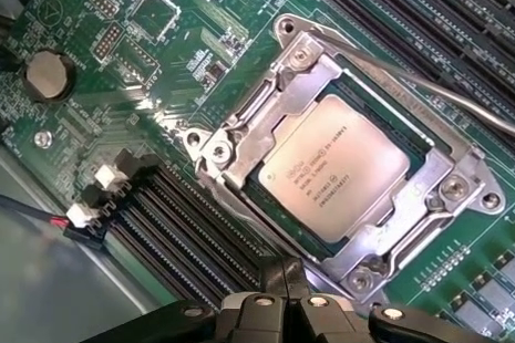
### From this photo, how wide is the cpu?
Something like 0.04 metres.

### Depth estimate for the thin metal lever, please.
Looks like 0.15 metres.

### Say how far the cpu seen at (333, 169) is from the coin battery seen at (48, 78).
Straight line: 0.12 metres.

